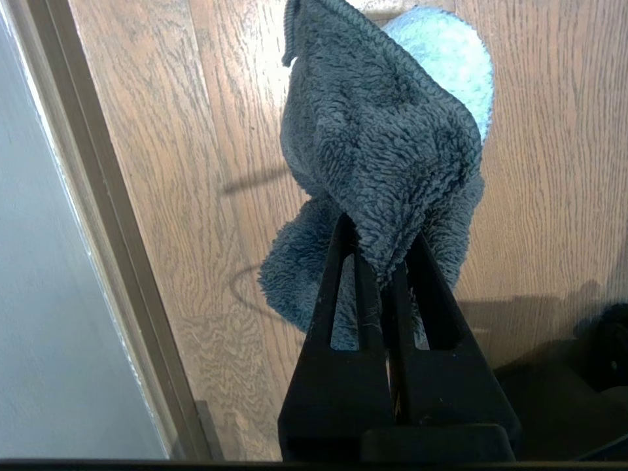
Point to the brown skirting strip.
column 109, row 216
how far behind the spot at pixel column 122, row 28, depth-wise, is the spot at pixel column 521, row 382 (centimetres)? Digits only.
8.4
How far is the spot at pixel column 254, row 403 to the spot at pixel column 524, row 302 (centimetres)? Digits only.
40.7
